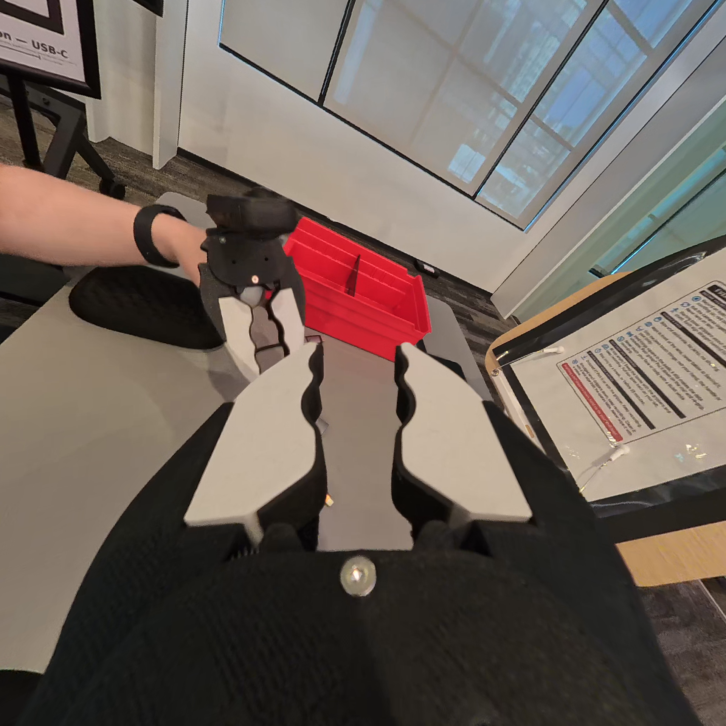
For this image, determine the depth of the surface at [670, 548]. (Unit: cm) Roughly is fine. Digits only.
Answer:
28
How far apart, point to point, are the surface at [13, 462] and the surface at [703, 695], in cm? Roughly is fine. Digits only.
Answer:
241
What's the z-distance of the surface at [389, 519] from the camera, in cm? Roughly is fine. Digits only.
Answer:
38
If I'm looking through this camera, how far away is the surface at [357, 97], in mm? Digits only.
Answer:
2312
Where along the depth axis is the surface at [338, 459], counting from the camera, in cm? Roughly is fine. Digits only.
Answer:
41
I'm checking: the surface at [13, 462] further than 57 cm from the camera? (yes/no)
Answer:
no
